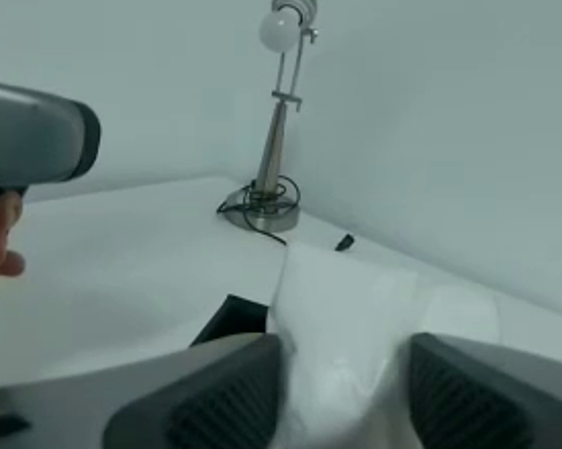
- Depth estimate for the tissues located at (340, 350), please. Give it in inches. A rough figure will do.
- Depth: 4 inches.
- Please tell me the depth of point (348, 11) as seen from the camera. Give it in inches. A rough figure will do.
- That's 22 inches.
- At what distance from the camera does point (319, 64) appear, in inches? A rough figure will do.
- About 25 inches from the camera.
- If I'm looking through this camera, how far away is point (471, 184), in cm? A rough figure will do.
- 48 centimetres, roughly.
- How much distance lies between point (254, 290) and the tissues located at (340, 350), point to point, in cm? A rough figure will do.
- roughly 32 centimetres
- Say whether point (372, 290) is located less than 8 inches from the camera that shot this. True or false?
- True.
